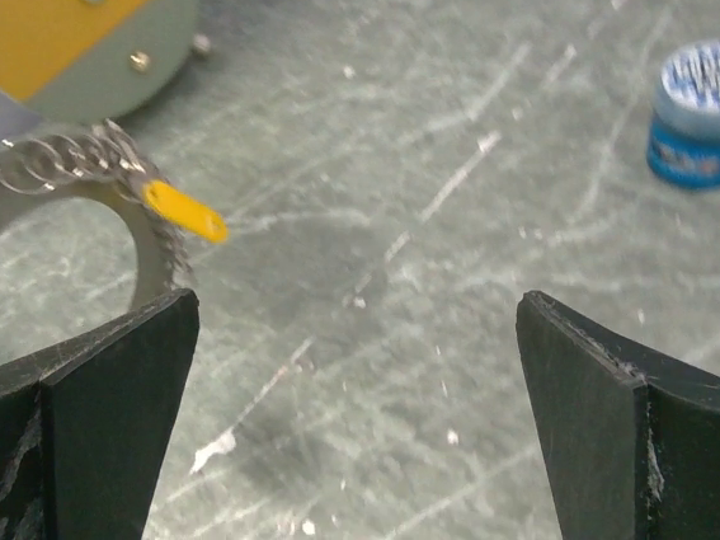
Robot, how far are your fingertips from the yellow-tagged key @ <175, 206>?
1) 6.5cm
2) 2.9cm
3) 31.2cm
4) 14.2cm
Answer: 4
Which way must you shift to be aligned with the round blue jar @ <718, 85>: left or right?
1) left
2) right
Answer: 2
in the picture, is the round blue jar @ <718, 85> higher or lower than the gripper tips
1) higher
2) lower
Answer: 1
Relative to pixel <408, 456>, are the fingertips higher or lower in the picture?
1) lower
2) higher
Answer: 2
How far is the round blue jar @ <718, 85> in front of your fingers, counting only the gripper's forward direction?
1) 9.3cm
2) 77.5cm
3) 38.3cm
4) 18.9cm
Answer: 4
